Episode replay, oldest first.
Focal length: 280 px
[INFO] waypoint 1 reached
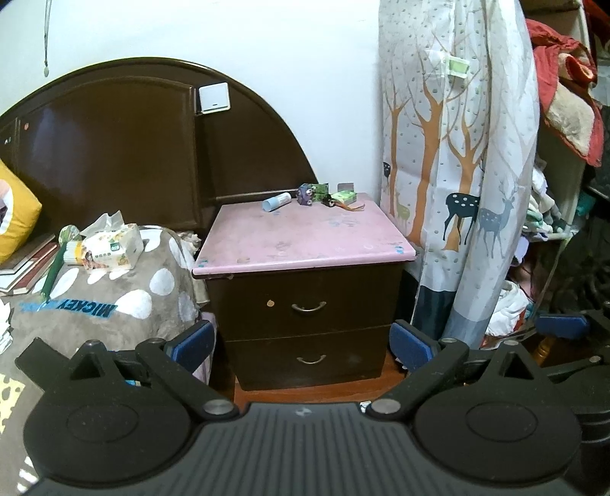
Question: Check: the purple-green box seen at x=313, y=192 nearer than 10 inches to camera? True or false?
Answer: false

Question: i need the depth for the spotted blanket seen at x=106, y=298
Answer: roughly 17.4 inches

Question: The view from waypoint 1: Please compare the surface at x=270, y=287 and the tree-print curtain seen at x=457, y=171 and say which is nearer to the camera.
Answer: the tree-print curtain seen at x=457, y=171

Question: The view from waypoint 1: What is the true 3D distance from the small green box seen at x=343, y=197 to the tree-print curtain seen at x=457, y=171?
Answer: roughly 15.3 inches

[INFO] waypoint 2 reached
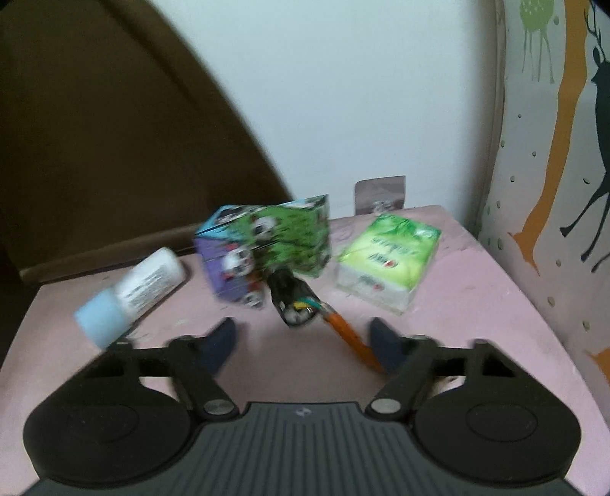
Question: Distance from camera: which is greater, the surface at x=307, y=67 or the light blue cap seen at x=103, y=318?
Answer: the surface at x=307, y=67

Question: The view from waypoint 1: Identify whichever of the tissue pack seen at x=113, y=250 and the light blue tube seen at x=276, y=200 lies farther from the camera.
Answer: the light blue tube

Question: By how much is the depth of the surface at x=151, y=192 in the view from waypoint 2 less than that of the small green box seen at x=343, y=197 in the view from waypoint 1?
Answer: 24.6 inches

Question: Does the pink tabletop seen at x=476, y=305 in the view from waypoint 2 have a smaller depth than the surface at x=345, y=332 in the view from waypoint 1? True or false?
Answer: true

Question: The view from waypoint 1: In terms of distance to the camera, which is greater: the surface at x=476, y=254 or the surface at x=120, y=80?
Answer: the surface at x=120, y=80

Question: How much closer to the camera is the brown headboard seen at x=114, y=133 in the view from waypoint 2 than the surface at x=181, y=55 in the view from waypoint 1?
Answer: 18.9 inches

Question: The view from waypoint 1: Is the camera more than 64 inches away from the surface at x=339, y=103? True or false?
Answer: false

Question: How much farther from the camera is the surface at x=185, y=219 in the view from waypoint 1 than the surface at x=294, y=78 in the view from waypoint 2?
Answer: 19.8 inches

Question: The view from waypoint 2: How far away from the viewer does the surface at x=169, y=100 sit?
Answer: roughly 6.2 inches

